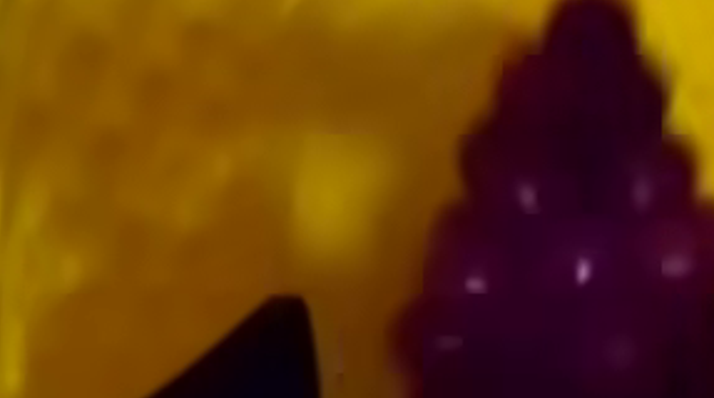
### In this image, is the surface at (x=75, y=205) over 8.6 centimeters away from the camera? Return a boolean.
True

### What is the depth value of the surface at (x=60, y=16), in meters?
Roughly 0.168 meters

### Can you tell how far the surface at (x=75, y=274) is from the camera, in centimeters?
Roughly 18.2 centimeters

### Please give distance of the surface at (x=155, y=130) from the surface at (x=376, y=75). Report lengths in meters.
Roughly 0.068 meters

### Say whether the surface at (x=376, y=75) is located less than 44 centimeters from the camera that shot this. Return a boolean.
True

